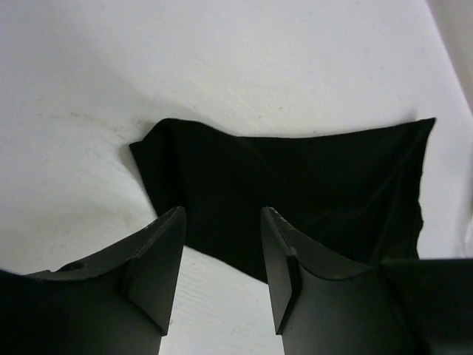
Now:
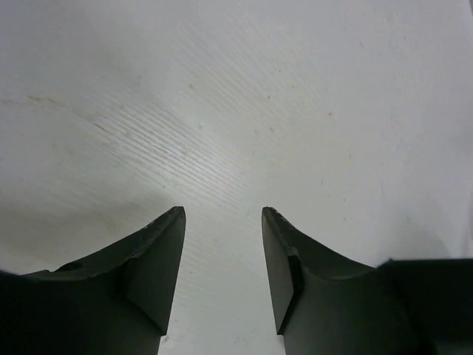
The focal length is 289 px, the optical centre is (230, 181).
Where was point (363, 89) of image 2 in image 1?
[345, 111]
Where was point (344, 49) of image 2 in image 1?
[325, 76]
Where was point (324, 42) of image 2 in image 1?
[307, 71]
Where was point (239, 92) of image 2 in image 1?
[234, 112]
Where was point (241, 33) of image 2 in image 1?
[235, 65]
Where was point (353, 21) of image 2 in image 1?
[333, 53]
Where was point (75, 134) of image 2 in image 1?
[102, 143]
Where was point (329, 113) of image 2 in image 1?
[314, 131]
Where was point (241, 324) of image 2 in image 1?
[237, 316]
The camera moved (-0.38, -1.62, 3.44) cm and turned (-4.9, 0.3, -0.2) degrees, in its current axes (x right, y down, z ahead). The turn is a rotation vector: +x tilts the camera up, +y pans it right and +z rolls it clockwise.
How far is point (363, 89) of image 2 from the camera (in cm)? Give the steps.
Match in image 1: (345, 111)
Lens distortion: small
Without the rotation = (345, 111) rotated by (4.9, -0.3, 0.2) degrees = (346, 85)
Shift in x = 346 - 363 = -17 px
Pixels from centre = 346 - 230 = 116 px
Depth = (focal length * move right - pixels from centre * move ahead) / shift = (289 * (-0.38) - 116 * 3.44) / (-17) = (-109.82 - 399.04) / (-17) = -508.86 / (-17) = 29.9 cm
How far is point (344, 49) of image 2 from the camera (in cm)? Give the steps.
Match in image 1: (325, 76)
Lens distortion: small
Without the rotation = (325, 76) rotated by (4.9, -0.3, 0.2) degrees = (327, 48)
Shift in x = 327 - 344 = -17 px
Pixels from centre = 327 - 230 = 97 px
Depth = (focal length * move right - pixels from centre * move ahead) / shift = (289 * (-0.38) - 97 * 3.44) / (-17) = (-109.82 - 333.68) / (-17) = -443.5 / (-17) = 26.1 cm
